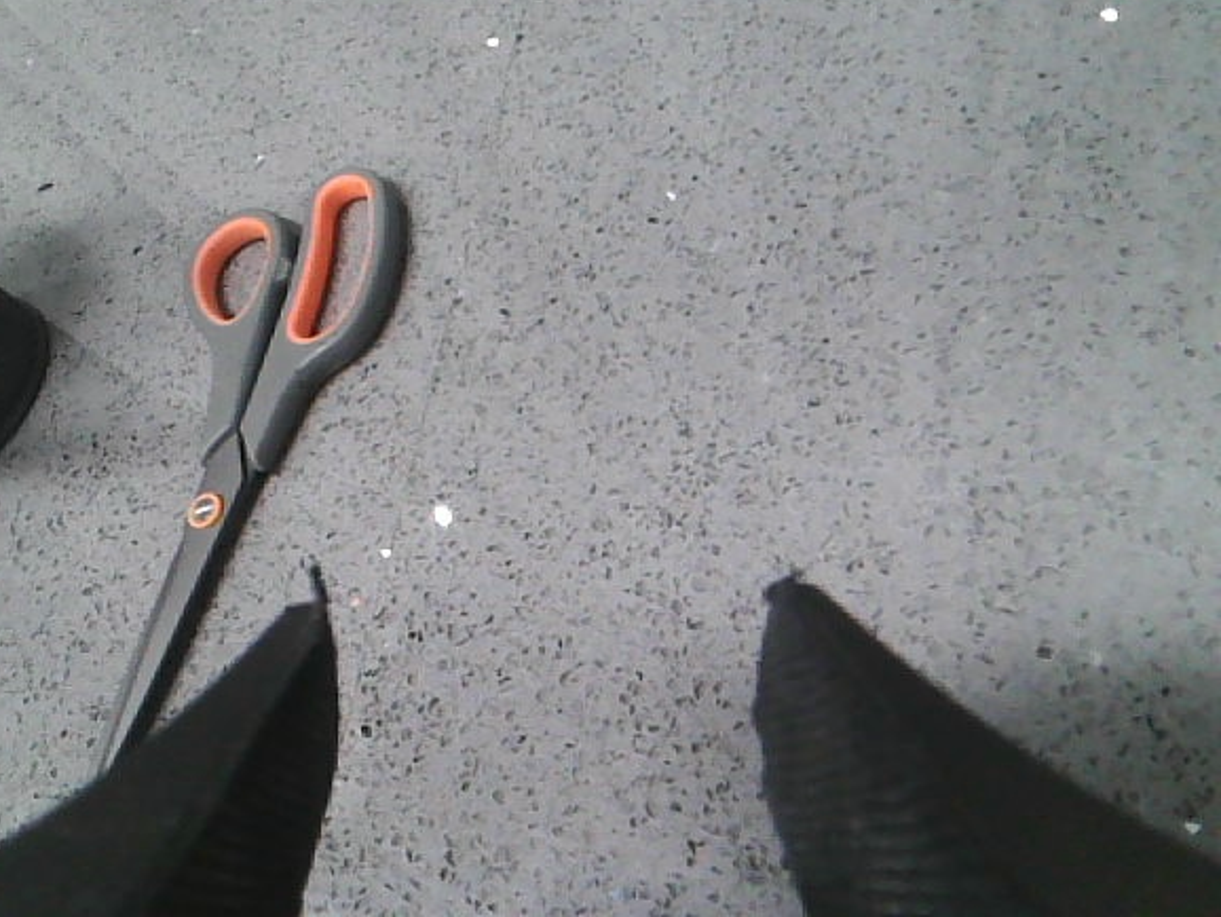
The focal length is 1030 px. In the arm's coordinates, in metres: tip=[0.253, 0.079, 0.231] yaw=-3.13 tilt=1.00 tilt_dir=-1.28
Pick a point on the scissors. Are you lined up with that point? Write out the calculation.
Scissors: at (275, 358)
Spot straight below the gripper: (794, 840)
Gap right in the image ≈ -0.127 m
Gap up in the image ≈ 0.142 m
Image right, in the arm's axes = (cos(yaw), sin(yaw)) = (cos(-3.13), sin(-3.13)) = (-1.000, -0.012)
Image up, in the arm's axes = (-sin(yaw), cos(yaw)) = (0.012, -1.000)
Move = gap right * image right + gap up * image up = -0.127 * (-1.000, -0.012) + 0.142 * (0.012, -1.000) = (0.129, -0.140) m
Goal = tip + move = (0.253, 0.079) + (0.129, -0.140) = (0.382, -0.061) m
Distance to move = sqrt(0.129^2 + (-0.140)^2) = 0.190 m
Lined up (within 0.02 m)? 0.190 >= 0.02, so no
